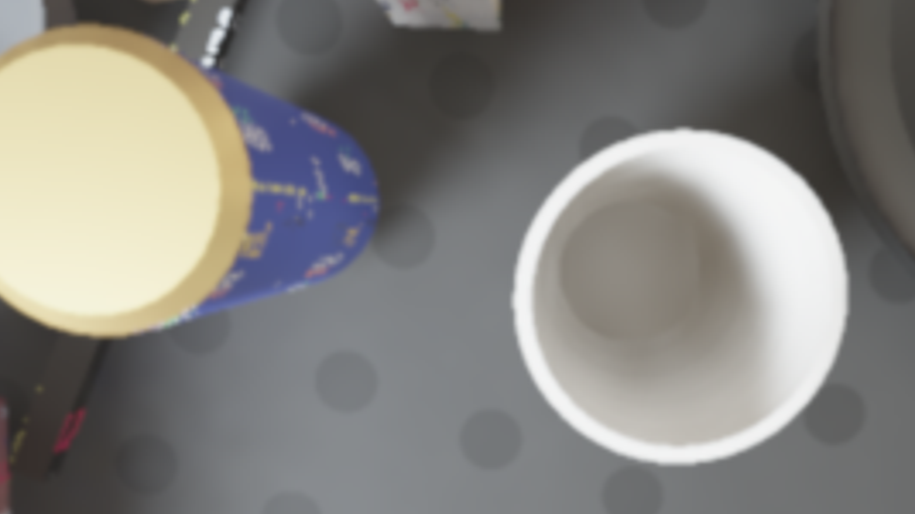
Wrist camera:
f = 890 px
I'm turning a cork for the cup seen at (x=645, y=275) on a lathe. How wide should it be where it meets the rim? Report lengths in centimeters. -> 6
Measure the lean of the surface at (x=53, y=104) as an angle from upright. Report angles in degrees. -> 90
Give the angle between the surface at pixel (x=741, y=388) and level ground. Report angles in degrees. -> 88
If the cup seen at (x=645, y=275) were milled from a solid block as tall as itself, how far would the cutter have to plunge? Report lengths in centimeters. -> 10
